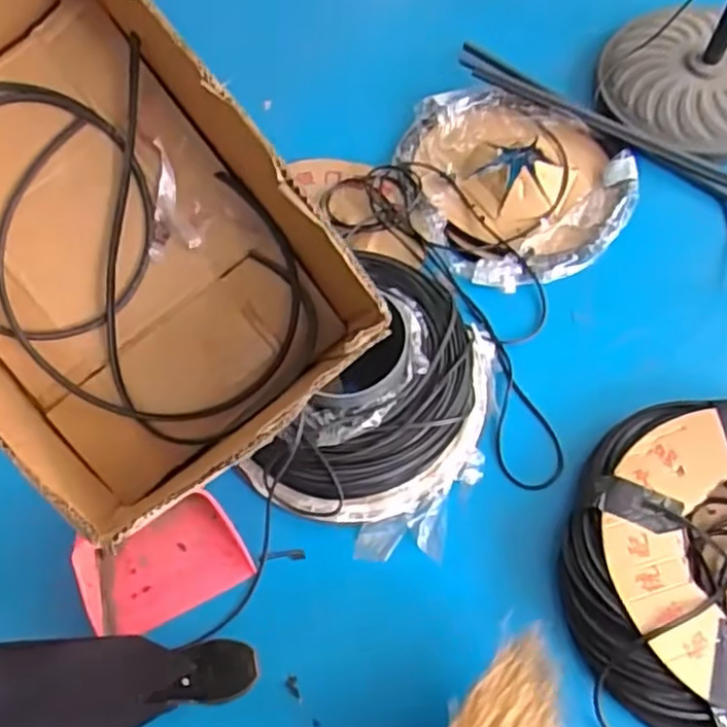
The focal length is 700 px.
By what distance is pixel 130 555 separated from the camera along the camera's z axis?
1.120 meters

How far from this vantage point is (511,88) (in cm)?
151.7

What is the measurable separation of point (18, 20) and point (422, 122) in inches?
41.70

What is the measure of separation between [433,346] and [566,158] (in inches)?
22.64

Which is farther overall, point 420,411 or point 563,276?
point 563,276

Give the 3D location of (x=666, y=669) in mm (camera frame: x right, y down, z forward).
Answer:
(415, 420, 959)

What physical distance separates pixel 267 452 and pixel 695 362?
72.7 cm

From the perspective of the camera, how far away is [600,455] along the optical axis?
1.134 meters

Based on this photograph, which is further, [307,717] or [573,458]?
[573,458]

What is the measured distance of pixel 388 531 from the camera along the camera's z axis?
113.5 centimetres

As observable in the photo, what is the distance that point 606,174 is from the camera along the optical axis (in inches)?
55.23

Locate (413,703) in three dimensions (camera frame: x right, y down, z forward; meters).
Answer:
(0.074, 0.505, 1.009)

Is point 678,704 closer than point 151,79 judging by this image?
No

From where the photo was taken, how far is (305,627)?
1.081 m

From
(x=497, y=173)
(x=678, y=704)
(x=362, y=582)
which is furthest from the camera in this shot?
(x=497, y=173)

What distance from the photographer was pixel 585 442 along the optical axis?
1.163 m

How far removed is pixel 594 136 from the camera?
145.8 cm

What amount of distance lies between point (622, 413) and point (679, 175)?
0.535 meters

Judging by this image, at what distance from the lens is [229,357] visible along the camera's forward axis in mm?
604

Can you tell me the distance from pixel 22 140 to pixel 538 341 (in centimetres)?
92.6

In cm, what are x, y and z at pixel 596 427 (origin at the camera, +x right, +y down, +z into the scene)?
(38.1, 10.7, 117.0)

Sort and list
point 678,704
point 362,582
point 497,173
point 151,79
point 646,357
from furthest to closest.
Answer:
point 497,173, point 646,357, point 362,582, point 678,704, point 151,79

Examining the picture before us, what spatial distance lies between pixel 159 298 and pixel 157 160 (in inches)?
4.45
